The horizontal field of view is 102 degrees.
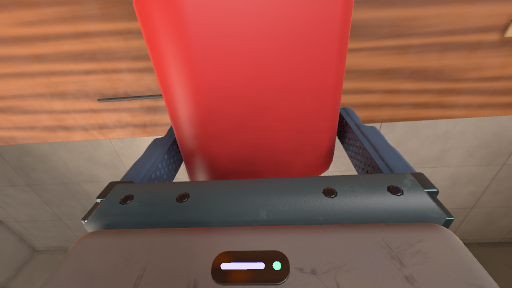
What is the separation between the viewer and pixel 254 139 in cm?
10.6

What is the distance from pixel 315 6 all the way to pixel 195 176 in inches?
3.82

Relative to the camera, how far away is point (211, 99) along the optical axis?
3.51 inches

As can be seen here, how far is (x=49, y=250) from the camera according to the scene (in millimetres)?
2268

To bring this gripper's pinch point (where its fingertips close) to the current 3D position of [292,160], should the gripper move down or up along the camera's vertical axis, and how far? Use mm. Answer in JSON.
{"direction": "down", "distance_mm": 25}

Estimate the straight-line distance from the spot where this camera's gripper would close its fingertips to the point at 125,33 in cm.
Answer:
40.4

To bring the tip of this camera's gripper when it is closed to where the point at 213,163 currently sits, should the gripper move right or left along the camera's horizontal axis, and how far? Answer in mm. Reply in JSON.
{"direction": "left", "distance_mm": 26}

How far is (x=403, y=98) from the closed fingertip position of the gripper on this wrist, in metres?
0.441

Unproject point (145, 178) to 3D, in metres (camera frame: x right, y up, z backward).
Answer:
(-0.055, -0.017, -0.105)

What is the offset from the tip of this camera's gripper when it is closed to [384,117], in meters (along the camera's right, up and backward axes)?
(0.292, 0.046, -0.321)

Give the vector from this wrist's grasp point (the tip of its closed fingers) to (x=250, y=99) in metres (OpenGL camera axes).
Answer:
(-0.007, 0.005, 0.067)

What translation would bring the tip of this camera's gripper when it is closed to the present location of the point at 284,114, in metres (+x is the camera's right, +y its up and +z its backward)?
(0.010, 0.000, 0.057)

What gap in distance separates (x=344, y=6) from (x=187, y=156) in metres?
0.101

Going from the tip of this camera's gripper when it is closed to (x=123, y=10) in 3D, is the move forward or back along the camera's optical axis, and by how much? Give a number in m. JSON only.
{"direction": "forward", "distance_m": 0.221}

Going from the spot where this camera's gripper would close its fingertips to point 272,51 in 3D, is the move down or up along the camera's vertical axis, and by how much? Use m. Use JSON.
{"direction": "up", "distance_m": 0.024}

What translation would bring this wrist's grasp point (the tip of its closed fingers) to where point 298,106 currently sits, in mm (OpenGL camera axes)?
(17, 4, 56)

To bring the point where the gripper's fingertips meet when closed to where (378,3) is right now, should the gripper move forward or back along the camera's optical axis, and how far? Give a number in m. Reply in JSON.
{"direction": "forward", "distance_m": 0.203}

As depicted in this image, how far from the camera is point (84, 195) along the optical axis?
1769mm

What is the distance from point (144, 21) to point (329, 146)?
4.41 inches

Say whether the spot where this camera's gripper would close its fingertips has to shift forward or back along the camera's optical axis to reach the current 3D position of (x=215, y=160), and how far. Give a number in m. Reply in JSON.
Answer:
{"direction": "back", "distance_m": 0.059}
